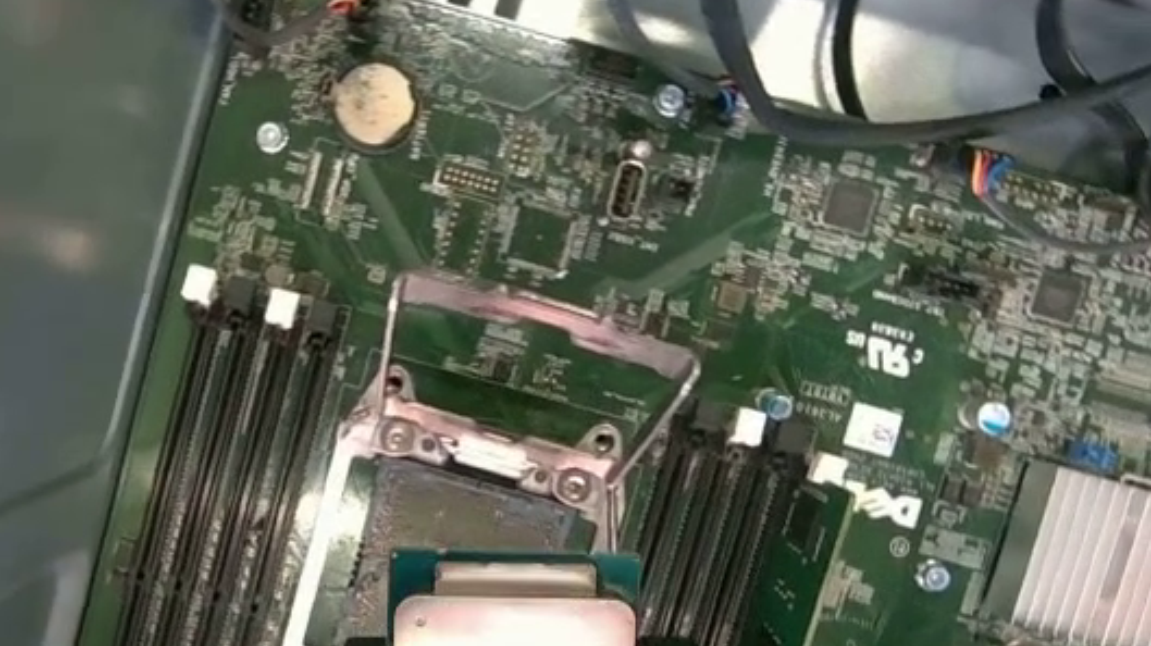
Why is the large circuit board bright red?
The circuit board is actually green, not red.
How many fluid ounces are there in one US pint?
There are 16 US fluid ounces in one US pint.
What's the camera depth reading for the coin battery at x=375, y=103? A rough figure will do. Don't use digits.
Twenty-two centimetres.
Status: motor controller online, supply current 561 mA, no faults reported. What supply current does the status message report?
The reported supply current is 561 mA.
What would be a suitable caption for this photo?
A processor is held above an open socket on a computer motherboard, with memory slots on either side.
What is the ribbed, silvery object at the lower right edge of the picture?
A finned heatsink
